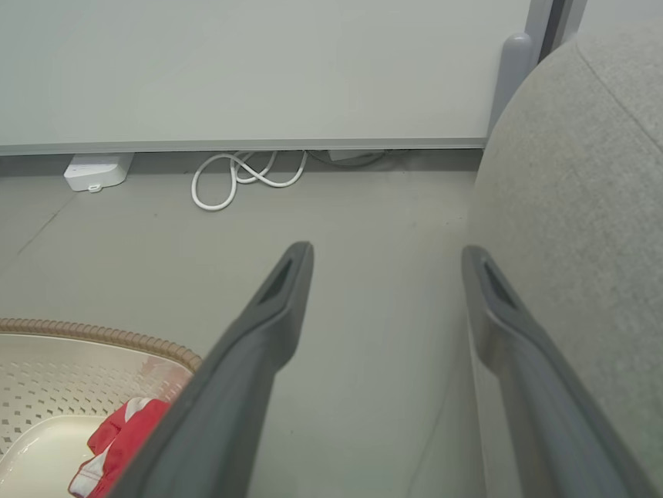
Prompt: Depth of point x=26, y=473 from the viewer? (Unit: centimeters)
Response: Point x=26, y=473 sits about 40.2 cm away.

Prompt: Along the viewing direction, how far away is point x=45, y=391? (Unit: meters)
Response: Looks like 0.395 m.

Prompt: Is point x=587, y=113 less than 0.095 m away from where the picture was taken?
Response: no

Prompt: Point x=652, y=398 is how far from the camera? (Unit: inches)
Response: Somewhere near 3.8 in.

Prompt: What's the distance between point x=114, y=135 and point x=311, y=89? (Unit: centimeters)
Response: Roughly 35.2 cm.

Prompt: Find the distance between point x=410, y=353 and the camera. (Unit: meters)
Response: About 0.440 m from the camera.

